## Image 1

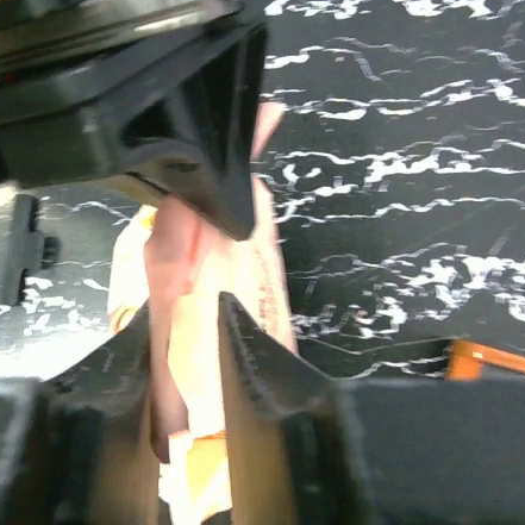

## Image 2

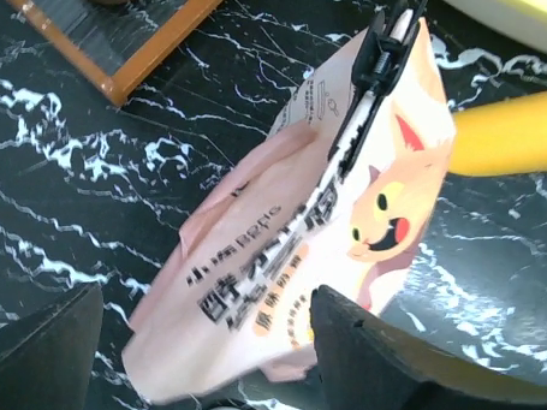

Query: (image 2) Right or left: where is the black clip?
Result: right
